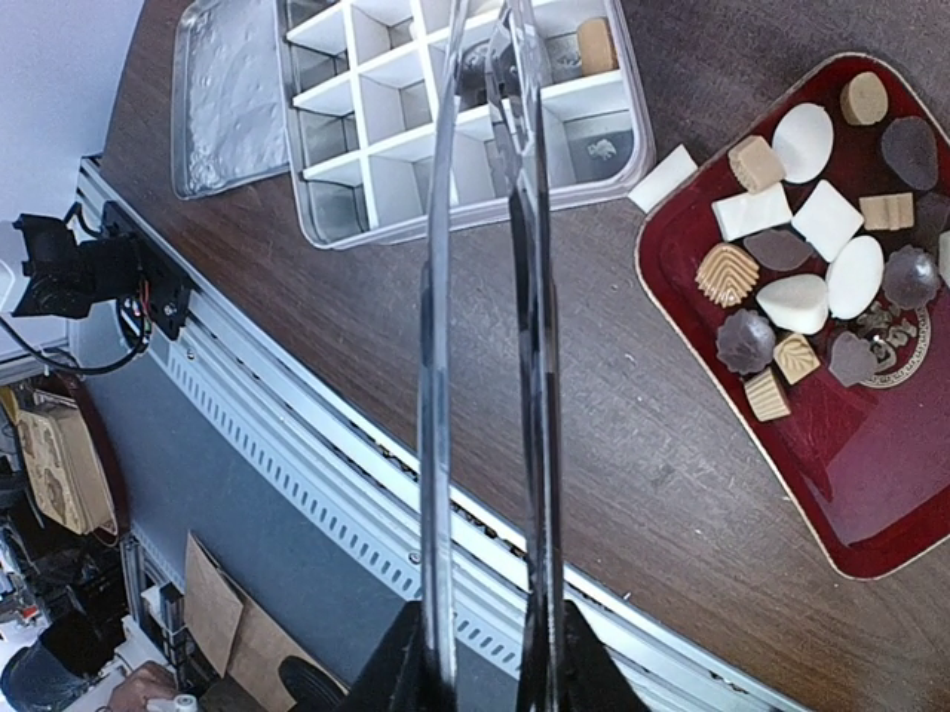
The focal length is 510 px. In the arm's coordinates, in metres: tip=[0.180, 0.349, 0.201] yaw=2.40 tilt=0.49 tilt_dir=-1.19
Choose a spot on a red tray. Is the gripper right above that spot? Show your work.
Red tray: pixel (858, 456)
Spot straight below the gripper: (642, 386)
Error right in the image ≈ 0.125 m
Error up in the image ≈ -0.028 m
Image right, in the arm's axes = (cos(yaw), sin(yaw)) = (cos(2.40), sin(2.40)) = (-0.737, 0.675)
Image up, in the arm's axes = (-sin(yaw), cos(yaw)) = (-0.675, -0.737)
Move = error right · image right + error up · image up = 0.125 · (-0.737, 0.675) + (-0.028) · (-0.675, -0.737) = (-0.073, 0.105) m
Target = tip + move = (0.180, 0.349) + (-0.073, 0.105) = (0.107, 0.454) m
Distance to move = √((-0.073)² + 0.105²) = 0.128 m
Lined up (within 0.02 m)? 0.128 ≥ 0.02, so no
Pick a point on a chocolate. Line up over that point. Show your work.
Chocolate: pixel (747, 337)
Spot straight below the gripper: (642, 386)
Error right in the image ≈ 0.052 m
Error up in the image ≈ 0.034 m
Image right, in the arm's axes = (cos(yaw), sin(yaw)) = (cos(2.40), sin(2.40)) = (-0.737, 0.675)
Image up, in the arm's axes = (-sin(yaw), cos(yaw)) = (-0.675, -0.737)
Move = error right · image right + error up · image up = 0.052 · (-0.737, 0.675) + 0.034 · (-0.675, -0.737) = (-0.061, 0.010) m
Target = tip + move = (0.180, 0.349) + (-0.061, 0.010) = (0.119, 0.359) m
Distance to move = √((-0.061)² + 0.010²) = 0.062 m
Lined up already (within 0.02 m)? 0.062 ≥ 0.02, so no
